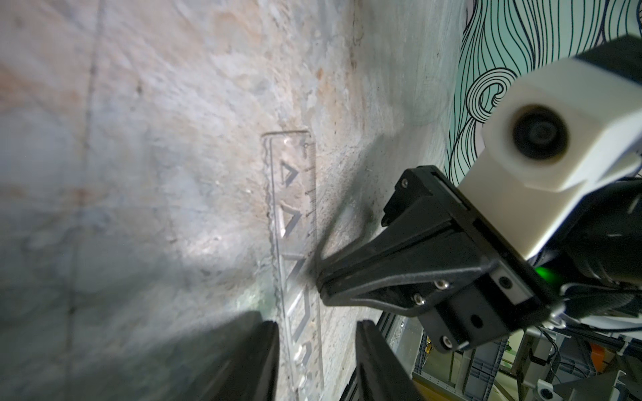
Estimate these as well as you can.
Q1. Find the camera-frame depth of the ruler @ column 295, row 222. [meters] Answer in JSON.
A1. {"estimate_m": 0.103}

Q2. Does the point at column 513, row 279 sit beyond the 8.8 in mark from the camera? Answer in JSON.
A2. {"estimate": false}

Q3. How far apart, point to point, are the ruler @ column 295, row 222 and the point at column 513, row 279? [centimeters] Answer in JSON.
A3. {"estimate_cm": 11.4}

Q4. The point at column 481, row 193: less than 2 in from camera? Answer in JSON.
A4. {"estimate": false}

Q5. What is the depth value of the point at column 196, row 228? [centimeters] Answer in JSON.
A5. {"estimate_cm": 6.5}

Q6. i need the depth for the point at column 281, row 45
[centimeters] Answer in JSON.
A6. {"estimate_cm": 8.0}

